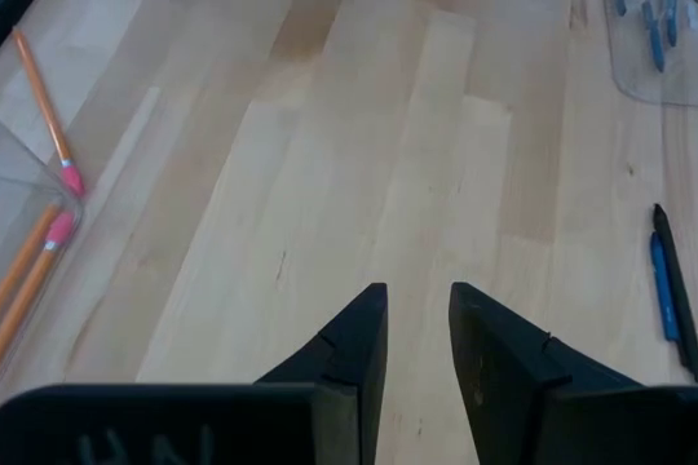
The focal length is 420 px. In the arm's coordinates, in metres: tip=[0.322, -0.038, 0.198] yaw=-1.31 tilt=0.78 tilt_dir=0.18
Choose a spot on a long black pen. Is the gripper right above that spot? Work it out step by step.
Long black pen: pixel (688, 344)
Spot straight below the gripper: (373, 384)
Error right in the image ≈ 0.237 m
Error up in the image ≈ 0.029 m
Image right, in the arm's axes = (cos(yaw), sin(yaw)) = (cos(-1.31), sin(-1.31)) = (0.258, -0.966)
Image up, in the arm's axes = (-sin(yaw), cos(yaw)) = (0.966, 0.258)
Move = error right * image right + error up * image up = 0.237 * (0.258, -0.966) + 0.029 * (0.966, 0.258) = (0.089, -0.221) m
New position = tip + move = (0.322, -0.038) + (0.089, -0.221) = (0.411, -0.259) m
Length of the move = sqrt(0.089^2 + (-0.221)^2) = 0.238 m
Lined up (within 0.02 m)? 0.238 >= 0.02, so no
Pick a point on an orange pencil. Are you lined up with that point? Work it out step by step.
Orange pencil: pixel (61, 226)
Spot straight below the gripper: (373, 384)
Error right in the image ≈ -0.245 m
Error up in the image ≈ 0.113 m
Image right, in the arm's axes = (cos(yaw), sin(yaw)) = (cos(-1.31), sin(-1.31)) = (0.258, -0.966)
Image up, in the arm's axes = (-sin(yaw), cos(yaw)) = (0.966, 0.258)
Move = error right * image right + error up * image up = -0.245 * (0.258, -0.966) + 0.113 * (0.966, 0.258) = (0.046, 0.266) m
New position = tip + move = (0.322, -0.038) + (0.046, 0.266) = (0.368, 0.228) m
Length of the move = sqrt(0.046^2 + 0.266^2) = 0.270 m
Lined up (within 0.02 m)? 0.270 >= 0.02, so no
